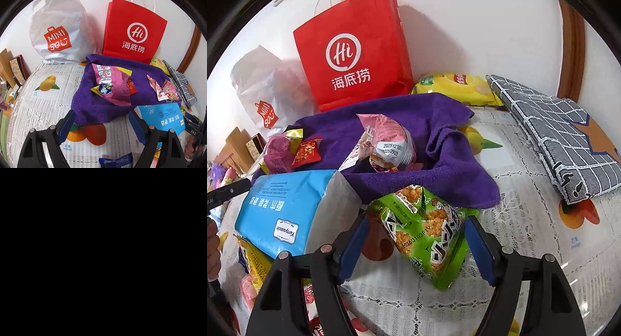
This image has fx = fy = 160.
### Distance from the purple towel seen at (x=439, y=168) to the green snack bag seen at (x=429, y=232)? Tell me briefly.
Close to 0.054 m.

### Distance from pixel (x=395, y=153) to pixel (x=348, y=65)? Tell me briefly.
Close to 0.251 m.

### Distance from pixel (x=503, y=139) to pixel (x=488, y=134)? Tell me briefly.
Close to 0.024 m.

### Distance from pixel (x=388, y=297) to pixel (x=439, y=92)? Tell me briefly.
Close to 0.317 m.

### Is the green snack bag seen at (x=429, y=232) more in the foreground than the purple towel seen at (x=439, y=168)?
Yes

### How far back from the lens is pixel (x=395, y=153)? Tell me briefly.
Roughly 0.133 m.

